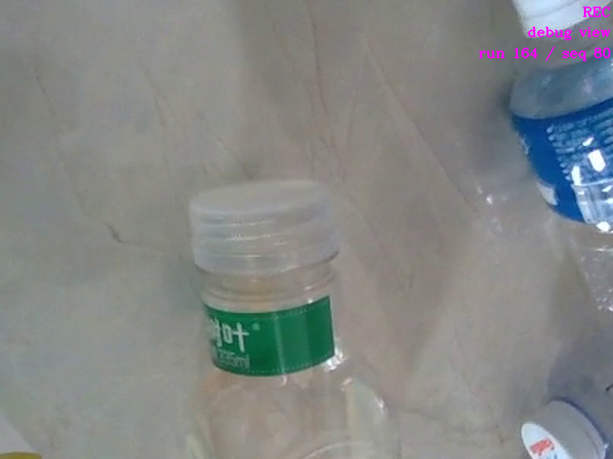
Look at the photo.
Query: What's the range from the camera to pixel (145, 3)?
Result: 17.3 centimetres.
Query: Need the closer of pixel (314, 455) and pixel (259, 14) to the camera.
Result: Pixel (259, 14).
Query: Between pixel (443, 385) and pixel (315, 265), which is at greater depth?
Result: Pixel (443, 385).
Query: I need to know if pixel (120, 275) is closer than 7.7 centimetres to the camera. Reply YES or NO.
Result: NO.
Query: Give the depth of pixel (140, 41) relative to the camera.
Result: 17.5 centimetres.
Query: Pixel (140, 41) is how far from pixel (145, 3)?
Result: 1.0 centimetres.
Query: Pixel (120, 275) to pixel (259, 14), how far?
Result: 9.0 centimetres.
